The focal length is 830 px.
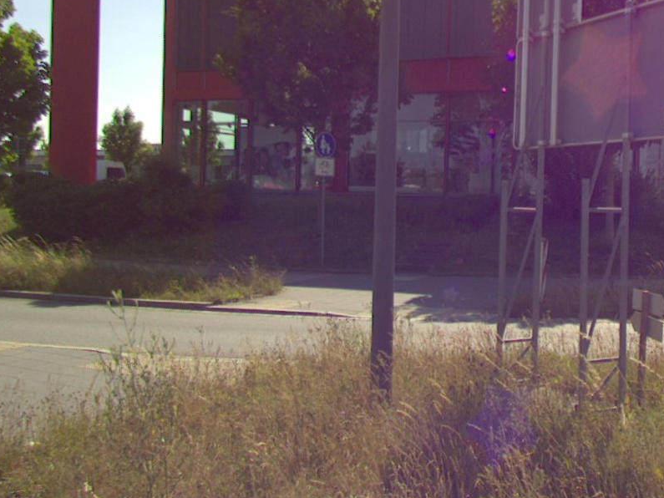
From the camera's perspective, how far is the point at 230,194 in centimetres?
2538

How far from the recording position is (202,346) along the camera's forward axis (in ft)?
31.8

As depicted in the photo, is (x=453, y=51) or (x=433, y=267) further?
(x=453, y=51)

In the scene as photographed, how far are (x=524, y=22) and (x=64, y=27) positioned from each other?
1329 inches

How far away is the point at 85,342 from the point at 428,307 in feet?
18.2

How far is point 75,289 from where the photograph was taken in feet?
50.5

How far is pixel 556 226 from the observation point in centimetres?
2279

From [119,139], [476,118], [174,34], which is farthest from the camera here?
[119,139]

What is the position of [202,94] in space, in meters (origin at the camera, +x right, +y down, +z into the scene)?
(-4.84, -5.77, 32.90)

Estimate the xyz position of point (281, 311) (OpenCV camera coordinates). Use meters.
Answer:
(-0.73, 0.93, 13.36)

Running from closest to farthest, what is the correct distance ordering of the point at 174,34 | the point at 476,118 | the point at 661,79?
the point at 661,79 → the point at 476,118 → the point at 174,34

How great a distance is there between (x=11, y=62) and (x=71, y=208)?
663cm

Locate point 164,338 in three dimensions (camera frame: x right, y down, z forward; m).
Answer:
(-1.97, 1.04, 10.57)

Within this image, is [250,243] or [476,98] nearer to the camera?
[250,243]

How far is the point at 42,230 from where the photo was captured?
980 inches

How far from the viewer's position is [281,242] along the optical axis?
75.1 feet

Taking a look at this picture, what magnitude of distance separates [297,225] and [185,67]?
1174cm

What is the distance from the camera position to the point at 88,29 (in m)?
36.2

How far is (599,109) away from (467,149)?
25585mm

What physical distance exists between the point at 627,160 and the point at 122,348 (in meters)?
6.30

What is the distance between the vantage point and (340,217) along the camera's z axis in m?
25.6

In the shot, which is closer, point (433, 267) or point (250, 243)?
point (433, 267)

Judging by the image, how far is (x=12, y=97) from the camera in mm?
29164
